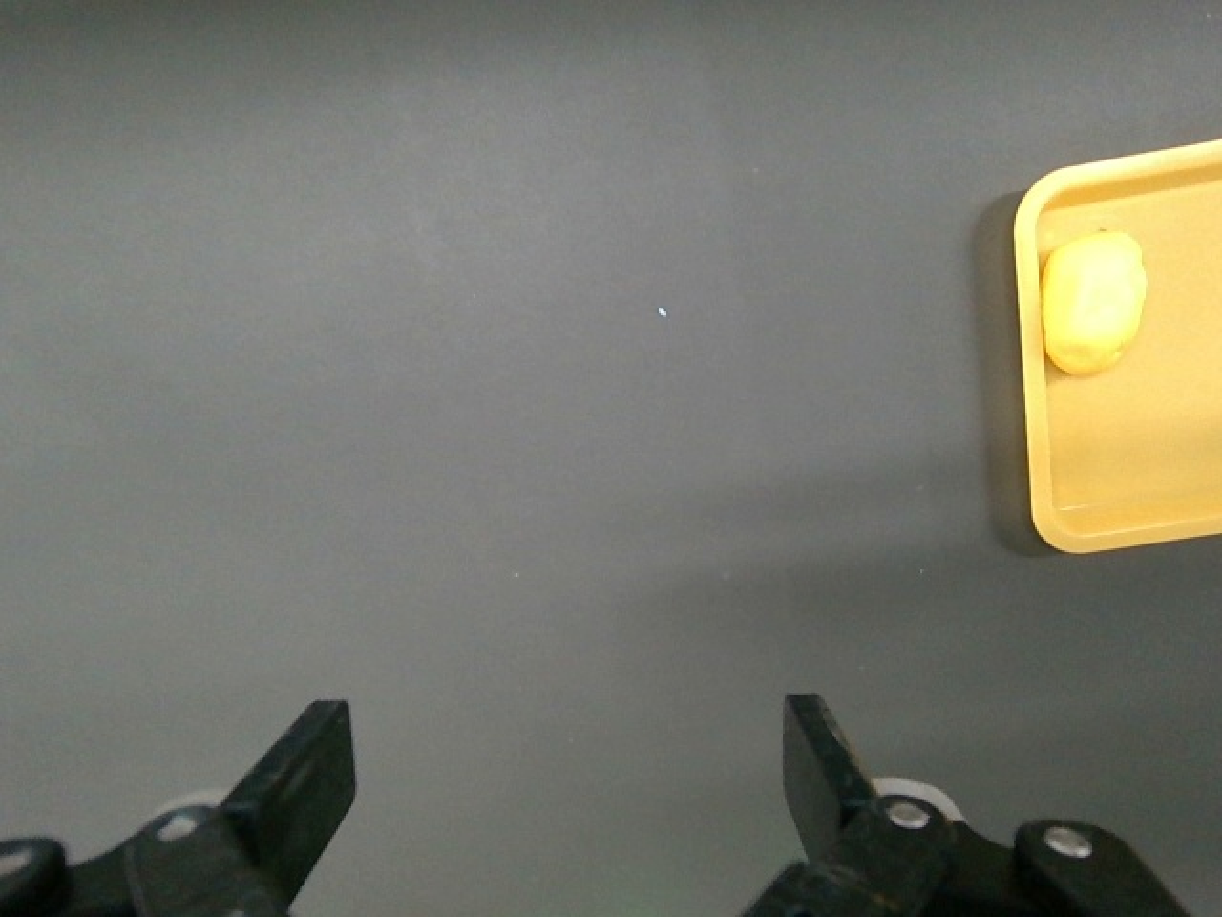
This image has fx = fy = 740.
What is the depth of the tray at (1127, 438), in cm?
50.4
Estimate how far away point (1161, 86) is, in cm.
49.1
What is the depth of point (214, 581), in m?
0.58
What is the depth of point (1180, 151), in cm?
47.1
